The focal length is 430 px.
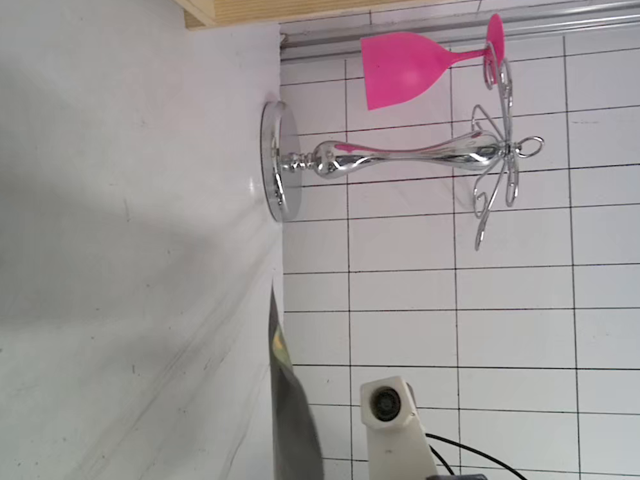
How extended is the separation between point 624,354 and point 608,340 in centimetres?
2.7

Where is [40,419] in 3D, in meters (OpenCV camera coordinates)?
(-0.121, 0.073, 0.176)

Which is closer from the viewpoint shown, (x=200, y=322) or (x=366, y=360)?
(x=200, y=322)

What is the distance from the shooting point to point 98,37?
0.24m

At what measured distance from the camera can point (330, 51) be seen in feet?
2.38

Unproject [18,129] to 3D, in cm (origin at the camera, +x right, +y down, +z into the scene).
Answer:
(-12.4, -4.1, 18.0)

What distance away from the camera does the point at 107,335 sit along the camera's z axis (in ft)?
0.75

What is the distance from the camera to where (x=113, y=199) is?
9.53 inches

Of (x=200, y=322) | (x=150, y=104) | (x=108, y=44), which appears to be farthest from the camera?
(x=200, y=322)

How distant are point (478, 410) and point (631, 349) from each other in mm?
223

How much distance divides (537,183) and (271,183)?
39.7cm

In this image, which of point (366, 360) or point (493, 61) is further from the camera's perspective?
point (366, 360)

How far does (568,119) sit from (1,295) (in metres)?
0.73

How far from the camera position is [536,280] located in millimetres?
643

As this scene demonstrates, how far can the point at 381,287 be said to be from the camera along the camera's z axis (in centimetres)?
67.4

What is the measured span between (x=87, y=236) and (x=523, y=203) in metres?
0.61

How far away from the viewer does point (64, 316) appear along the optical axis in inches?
7.72

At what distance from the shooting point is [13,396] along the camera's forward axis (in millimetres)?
164

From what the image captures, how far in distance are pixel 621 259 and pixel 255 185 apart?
0.52 metres

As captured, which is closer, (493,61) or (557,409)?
(493,61)

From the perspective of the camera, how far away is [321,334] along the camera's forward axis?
2.216ft

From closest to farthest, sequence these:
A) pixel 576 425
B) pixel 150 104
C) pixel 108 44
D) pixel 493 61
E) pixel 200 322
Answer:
pixel 108 44 → pixel 150 104 → pixel 200 322 → pixel 493 61 → pixel 576 425

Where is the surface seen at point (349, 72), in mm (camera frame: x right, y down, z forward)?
(47, -243, 723)
